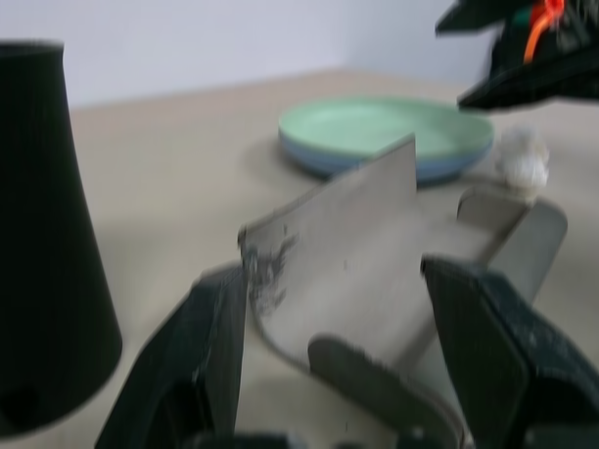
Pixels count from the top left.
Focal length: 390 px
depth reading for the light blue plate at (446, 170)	28.9cm
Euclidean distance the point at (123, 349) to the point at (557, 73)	24.7cm
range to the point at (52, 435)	12.6cm
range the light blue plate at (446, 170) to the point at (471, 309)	23.2cm
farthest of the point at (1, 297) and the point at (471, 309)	The point at (1, 297)
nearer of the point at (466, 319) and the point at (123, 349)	The point at (466, 319)
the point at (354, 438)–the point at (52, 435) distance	10.0cm
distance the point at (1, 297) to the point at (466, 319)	11.9cm
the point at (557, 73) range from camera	19.9cm
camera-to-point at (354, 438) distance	12.3cm
